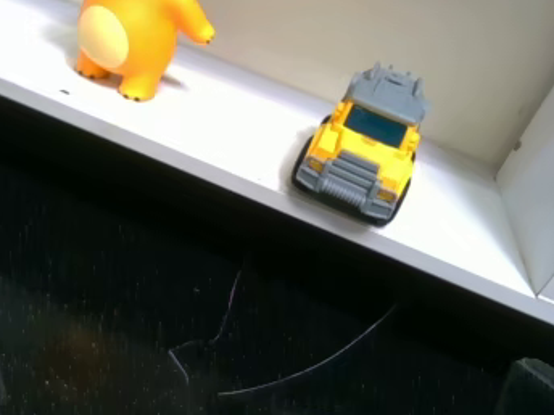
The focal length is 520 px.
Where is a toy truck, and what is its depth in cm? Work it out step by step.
Pixel: (355, 164)
Edges: (327, 117), (414, 160)
Apparent span = sqrt((414 - 327)^2 + (160 - 117)^2) = 97 px
Physical span: about 5.3 cm
Depth = focal length * physical span / apparent span = 520 * 5.3 / 97 = 28.4 cm
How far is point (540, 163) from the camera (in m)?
0.364
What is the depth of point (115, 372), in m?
0.286
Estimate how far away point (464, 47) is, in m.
0.413
